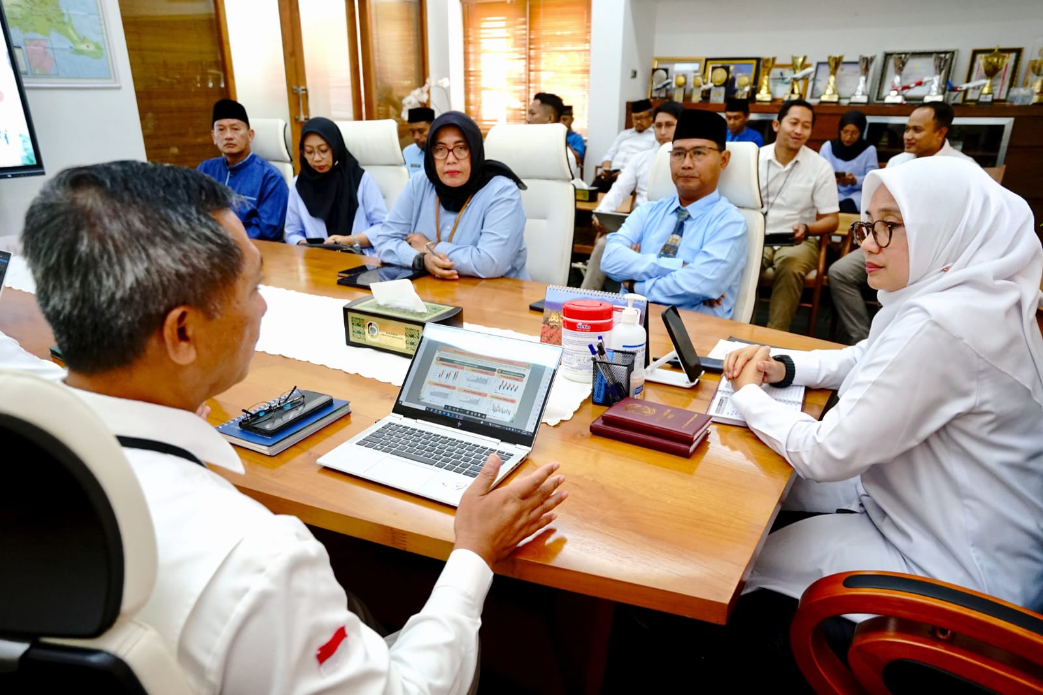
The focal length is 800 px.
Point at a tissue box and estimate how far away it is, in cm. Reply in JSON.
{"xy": [394, 324], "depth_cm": 174.6}
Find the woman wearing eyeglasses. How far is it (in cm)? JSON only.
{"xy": [458, 210], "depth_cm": 277.5}
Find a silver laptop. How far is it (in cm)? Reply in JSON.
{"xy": [455, 413], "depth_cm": 137.6}
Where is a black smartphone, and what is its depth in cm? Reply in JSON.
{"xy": [288, 415], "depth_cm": 141.2}
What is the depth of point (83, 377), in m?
0.907
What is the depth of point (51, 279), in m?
0.871
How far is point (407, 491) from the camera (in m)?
1.231
